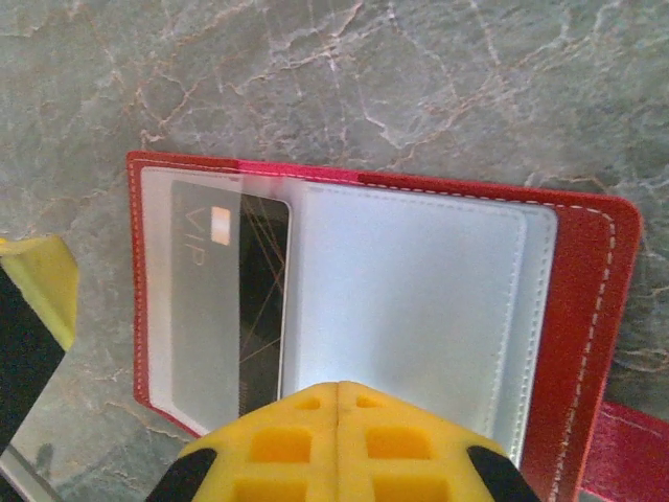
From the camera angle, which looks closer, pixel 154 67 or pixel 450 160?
pixel 450 160

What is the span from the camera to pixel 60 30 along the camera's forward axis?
174 millimetres

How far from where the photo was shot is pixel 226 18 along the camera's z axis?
12.1 centimetres

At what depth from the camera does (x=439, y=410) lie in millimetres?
99

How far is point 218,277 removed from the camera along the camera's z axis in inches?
5.40

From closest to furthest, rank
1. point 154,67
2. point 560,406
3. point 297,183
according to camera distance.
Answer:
1. point 560,406
2. point 297,183
3. point 154,67

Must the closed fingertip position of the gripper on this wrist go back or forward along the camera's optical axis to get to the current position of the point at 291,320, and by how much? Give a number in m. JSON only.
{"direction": "forward", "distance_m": 0.027}

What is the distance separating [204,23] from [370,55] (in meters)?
0.062

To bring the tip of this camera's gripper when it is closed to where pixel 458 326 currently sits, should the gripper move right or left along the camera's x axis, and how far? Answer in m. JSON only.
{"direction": "right", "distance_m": 0.027}

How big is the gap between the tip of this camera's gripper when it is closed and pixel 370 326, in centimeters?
2.1

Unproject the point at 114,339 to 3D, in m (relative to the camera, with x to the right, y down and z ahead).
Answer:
(-0.108, 0.044, 0.194)

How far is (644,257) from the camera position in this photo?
7.5 cm

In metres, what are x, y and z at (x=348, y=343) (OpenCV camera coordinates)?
(0.003, 0.026, 0.110)

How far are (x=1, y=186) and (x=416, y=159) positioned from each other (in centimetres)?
26.1

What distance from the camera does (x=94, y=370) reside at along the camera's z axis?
0.212m

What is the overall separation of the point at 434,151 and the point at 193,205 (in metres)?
0.085

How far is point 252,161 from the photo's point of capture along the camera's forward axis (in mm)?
123

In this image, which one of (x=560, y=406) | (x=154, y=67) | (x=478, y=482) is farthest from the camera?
(x=154, y=67)

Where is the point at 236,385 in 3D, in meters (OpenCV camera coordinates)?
(-0.035, 0.047, 0.140)

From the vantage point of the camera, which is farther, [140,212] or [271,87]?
[140,212]

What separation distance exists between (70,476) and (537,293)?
12.14 inches

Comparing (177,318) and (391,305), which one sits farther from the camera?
(177,318)

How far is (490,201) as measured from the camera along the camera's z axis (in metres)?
0.087

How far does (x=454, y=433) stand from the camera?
6.7 cm

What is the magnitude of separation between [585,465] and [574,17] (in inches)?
3.54

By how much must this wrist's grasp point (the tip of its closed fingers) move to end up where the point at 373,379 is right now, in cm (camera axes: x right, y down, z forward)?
(0.9, 0.0, 1.4)

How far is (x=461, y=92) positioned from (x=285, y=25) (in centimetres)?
5.4
